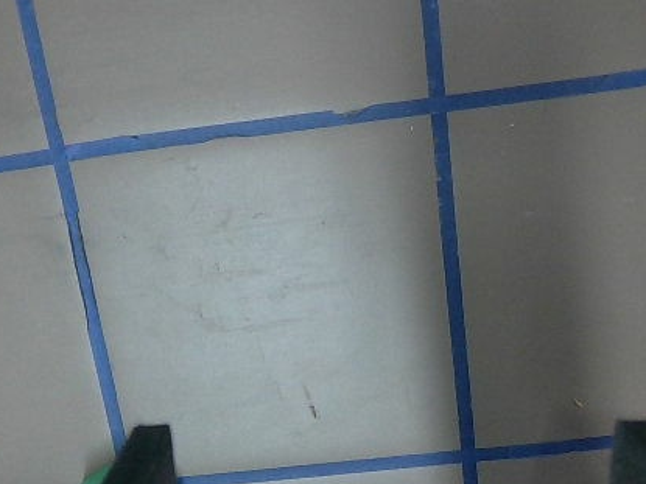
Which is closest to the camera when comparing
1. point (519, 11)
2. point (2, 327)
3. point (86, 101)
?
point (519, 11)

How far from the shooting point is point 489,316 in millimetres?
468

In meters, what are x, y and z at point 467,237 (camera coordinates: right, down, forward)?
(0.091, -0.003, 0.457)

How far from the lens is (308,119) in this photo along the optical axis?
0.446 metres

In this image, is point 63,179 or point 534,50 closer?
point 534,50

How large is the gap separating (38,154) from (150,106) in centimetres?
7.9

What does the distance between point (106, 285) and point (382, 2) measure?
249 mm

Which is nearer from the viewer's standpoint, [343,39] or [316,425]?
[343,39]

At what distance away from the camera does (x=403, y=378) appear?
481mm

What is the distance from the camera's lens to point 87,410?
50.1 centimetres

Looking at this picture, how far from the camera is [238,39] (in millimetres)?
439

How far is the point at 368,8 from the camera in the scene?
0.430m

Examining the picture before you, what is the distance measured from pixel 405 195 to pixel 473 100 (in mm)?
70

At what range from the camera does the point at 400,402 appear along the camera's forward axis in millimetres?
485

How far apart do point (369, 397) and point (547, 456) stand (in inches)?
5.03

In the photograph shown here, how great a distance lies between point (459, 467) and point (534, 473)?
51mm

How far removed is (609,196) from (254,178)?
8.65 inches

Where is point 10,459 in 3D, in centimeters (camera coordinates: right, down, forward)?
(-22.0, 15.3, 51.3)

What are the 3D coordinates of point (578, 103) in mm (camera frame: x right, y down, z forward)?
(153, -83, 434)

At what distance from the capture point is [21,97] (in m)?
0.454

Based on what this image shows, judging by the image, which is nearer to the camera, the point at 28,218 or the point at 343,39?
the point at 343,39

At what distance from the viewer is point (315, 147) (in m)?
0.450

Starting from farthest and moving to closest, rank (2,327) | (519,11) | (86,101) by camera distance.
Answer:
(2,327) > (86,101) > (519,11)
